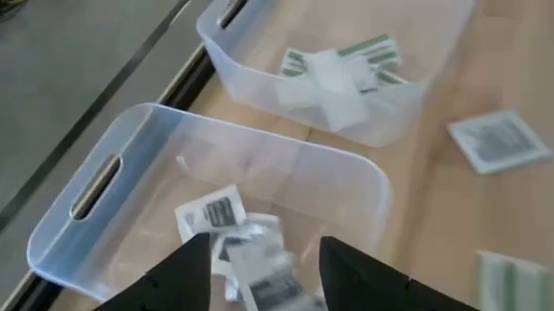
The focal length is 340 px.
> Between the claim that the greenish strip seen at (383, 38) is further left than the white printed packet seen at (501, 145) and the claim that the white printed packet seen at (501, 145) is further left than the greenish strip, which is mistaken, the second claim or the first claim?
The second claim.
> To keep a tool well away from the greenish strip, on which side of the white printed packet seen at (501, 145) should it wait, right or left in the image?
Right.
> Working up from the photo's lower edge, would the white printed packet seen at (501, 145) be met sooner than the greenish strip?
Yes.
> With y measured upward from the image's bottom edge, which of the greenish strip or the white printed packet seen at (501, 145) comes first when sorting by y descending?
The greenish strip.
